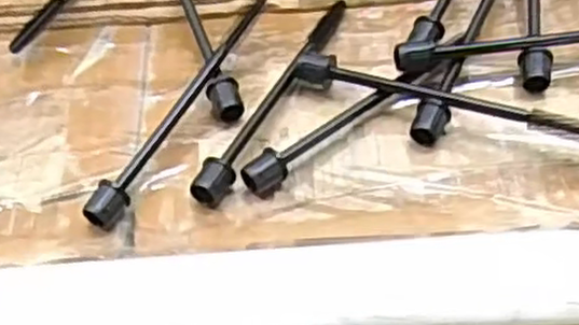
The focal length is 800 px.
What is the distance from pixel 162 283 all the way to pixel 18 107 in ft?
0.320

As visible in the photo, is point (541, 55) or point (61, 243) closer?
point (61, 243)

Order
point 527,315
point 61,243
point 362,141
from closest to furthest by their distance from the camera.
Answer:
point 527,315
point 61,243
point 362,141

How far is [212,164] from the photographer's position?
0.238 meters

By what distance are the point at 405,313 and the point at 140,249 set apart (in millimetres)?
78

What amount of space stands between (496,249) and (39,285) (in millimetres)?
122

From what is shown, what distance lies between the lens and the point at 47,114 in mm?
267

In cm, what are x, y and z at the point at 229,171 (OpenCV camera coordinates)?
(-1.8, 0.3, 23.9)

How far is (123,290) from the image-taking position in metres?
0.209

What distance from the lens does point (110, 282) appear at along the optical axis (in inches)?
8.24

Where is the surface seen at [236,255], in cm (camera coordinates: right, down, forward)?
(-1.4, 2.5, 21.4)

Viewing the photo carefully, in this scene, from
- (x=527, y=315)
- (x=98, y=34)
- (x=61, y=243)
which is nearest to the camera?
(x=527, y=315)

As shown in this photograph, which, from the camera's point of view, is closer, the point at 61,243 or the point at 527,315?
the point at 527,315

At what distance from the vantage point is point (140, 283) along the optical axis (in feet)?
0.687

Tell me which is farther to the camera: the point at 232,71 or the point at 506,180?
the point at 232,71

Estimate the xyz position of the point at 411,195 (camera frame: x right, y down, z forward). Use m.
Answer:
(0.036, 0.010, 0.240)

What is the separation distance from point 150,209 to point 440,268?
8.8cm

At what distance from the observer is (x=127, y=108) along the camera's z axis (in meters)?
0.271

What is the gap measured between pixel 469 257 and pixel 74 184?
0.399 ft

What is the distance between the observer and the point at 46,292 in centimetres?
20.9

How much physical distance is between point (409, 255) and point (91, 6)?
156 millimetres

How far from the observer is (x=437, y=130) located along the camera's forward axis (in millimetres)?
250

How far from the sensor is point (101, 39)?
0.291 m
